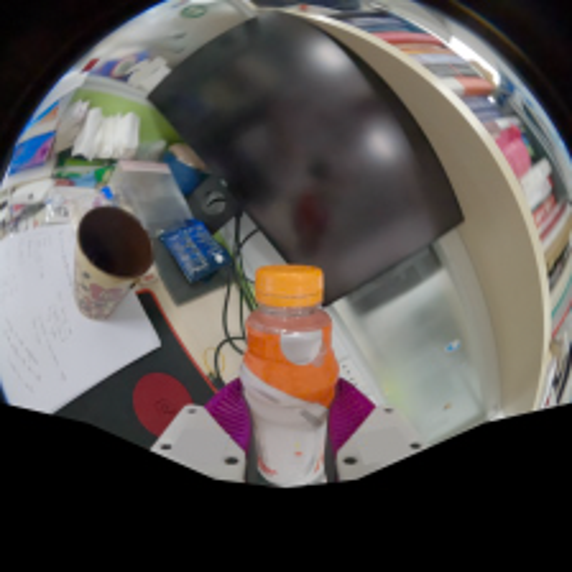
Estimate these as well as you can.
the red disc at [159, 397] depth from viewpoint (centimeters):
21.1
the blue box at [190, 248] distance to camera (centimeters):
35.7
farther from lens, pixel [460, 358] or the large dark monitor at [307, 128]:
pixel [460, 358]
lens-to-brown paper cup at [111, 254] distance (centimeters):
19.6
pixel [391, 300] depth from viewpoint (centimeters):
43.4
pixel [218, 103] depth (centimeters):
25.4
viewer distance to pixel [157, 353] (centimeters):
24.4
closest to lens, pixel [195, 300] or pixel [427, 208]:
pixel [427, 208]
